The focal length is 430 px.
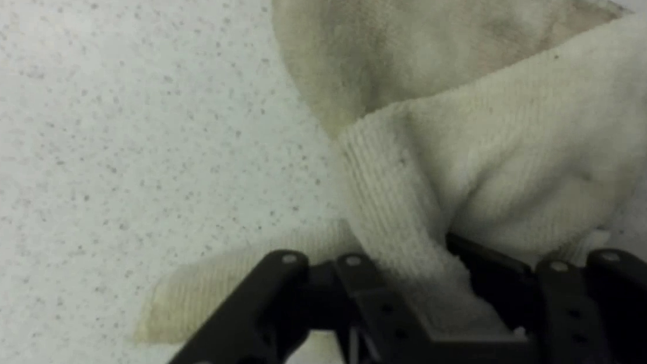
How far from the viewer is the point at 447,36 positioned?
0.16 metres

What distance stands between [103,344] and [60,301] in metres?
0.03

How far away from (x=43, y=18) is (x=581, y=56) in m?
0.20

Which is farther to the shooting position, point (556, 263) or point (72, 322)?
point (72, 322)

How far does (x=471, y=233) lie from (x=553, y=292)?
0.180 ft

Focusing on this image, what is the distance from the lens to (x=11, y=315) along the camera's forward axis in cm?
19.0

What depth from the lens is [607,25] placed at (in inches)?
5.97

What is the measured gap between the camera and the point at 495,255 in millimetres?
132

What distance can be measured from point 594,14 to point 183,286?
0.621ft

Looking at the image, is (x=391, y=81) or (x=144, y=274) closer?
(x=391, y=81)

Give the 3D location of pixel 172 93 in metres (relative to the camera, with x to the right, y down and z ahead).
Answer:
(-0.059, -0.035, 0.170)

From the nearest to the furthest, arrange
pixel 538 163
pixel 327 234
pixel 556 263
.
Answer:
1. pixel 556 263
2. pixel 538 163
3. pixel 327 234

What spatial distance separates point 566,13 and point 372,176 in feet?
0.31

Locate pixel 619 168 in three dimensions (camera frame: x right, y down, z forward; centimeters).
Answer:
(10.8, -0.5, 15.4)

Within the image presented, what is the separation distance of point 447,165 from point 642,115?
0.234 ft

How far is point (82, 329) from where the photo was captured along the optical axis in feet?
0.62

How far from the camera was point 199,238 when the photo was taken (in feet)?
0.59

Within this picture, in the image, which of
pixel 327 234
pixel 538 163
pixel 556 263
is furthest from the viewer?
pixel 327 234

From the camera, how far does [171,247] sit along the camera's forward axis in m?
0.18

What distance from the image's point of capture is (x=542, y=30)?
0.513 ft

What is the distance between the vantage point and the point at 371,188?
148mm

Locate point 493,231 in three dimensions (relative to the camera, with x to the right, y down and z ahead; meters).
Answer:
(0.062, 0.018, 0.156)

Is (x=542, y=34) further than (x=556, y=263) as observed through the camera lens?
Yes
